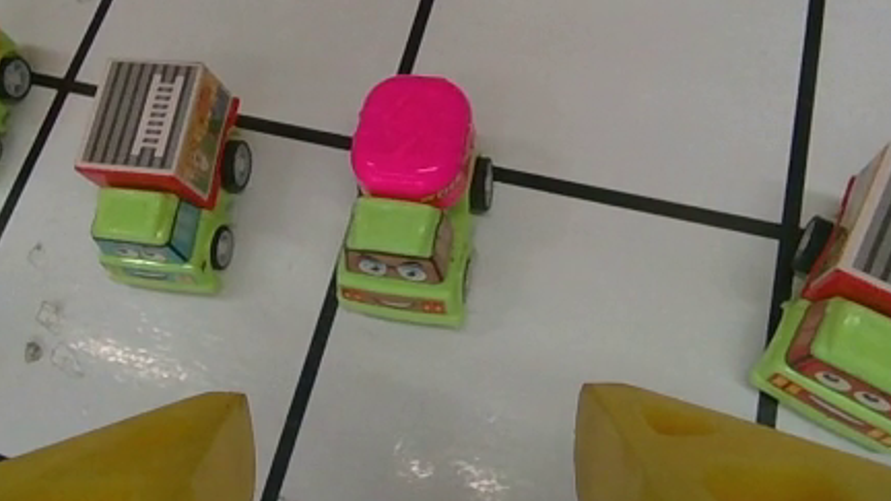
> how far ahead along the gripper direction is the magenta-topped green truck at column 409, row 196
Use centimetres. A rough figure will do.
Close to 8 centimetres.
